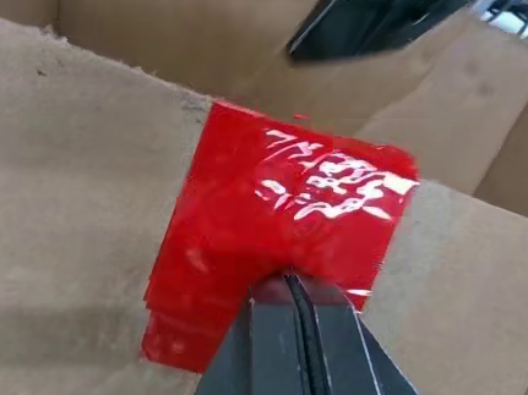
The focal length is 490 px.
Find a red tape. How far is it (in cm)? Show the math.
Pixel: (277, 197)
Edge pixels: (171, 219), (370, 287)
Span in the image = √((370 − 171)² + (287 − 219)²) = 210 px
Real span ≈ 4.4 cm
Distance from the camera = focal length × real span / span in the image = 490 × 4.4 / 210 = 10.3 cm
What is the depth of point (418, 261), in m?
0.106
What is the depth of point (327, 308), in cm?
8.2
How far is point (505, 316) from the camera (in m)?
0.111
